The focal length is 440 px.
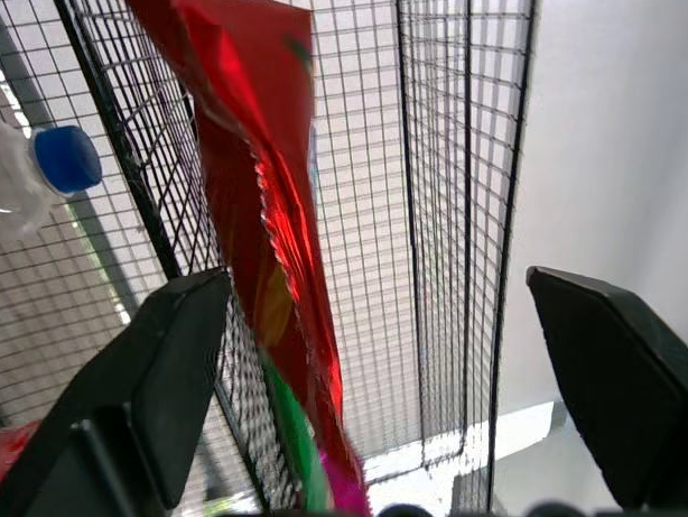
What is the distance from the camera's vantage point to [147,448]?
6.5 centimetres

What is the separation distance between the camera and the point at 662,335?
7.1cm

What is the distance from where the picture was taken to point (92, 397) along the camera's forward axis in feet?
0.202

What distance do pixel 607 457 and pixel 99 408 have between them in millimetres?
85

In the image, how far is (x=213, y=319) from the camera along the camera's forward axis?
0.096m

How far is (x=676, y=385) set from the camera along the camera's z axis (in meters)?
0.063

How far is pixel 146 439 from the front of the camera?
2.52 inches

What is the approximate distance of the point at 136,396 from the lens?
6.1cm

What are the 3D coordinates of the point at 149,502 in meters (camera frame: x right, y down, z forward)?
(-0.031, 0.039, 0.070)

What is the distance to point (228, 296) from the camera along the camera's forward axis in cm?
10.7

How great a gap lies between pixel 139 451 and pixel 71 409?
1.1 centimetres

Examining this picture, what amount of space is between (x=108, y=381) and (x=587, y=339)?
83 millimetres

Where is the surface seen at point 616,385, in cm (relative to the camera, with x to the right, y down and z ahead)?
(4.6, 2.2, 7.4)

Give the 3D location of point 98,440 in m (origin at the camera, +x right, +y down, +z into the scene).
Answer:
(-0.033, 0.025, 0.060)

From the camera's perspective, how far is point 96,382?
6.4 cm

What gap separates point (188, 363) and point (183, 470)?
0.019m

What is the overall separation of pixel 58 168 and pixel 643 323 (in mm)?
232
